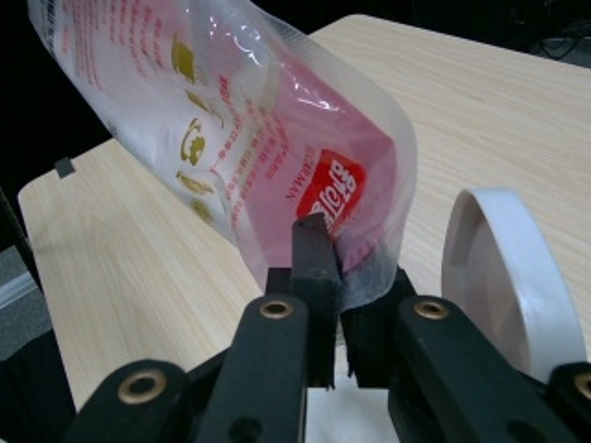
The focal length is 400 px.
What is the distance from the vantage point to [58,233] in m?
0.44

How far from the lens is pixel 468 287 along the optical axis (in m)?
0.15

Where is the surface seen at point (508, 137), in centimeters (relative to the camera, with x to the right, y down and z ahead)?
(21.1, -8.3, 39.4)

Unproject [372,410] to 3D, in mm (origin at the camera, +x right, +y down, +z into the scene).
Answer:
(48, 118, 249)

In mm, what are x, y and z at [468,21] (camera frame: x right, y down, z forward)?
(635, -737, 1463)

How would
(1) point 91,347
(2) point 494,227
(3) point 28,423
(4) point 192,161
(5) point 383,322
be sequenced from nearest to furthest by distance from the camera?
(5) point 383,322 → (2) point 494,227 → (4) point 192,161 → (1) point 91,347 → (3) point 28,423

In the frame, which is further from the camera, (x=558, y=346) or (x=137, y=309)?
(x=137, y=309)

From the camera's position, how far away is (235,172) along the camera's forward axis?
134mm

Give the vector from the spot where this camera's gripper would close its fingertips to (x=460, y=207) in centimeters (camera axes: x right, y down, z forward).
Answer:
(4.9, -1.1, 2.8)

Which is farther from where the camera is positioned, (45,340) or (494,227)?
(45,340)

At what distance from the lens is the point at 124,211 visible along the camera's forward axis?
0.44m

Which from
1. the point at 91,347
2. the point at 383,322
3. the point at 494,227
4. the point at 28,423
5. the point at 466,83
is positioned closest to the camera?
the point at 383,322

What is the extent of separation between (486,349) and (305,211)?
0.217ft

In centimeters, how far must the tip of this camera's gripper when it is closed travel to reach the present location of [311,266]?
3.1

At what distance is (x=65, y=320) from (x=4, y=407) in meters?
0.12

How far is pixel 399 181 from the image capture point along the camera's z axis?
0.296 ft

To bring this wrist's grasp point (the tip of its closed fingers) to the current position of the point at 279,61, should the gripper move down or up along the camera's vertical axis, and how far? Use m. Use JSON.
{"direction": "up", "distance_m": 0.046}

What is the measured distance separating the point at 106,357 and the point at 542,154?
41.9 cm

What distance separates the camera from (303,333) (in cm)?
6.5

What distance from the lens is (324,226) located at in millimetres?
106

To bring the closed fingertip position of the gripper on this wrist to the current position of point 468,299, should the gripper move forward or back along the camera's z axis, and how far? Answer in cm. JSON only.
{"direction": "forward", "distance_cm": 4.0}

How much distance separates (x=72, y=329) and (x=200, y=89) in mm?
303

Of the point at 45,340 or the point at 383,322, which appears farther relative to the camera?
the point at 45,340

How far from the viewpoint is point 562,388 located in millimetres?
56

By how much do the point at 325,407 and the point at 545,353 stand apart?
0.19 meters

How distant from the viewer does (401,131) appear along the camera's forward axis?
0.09 metres

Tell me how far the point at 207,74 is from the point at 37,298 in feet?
4.46
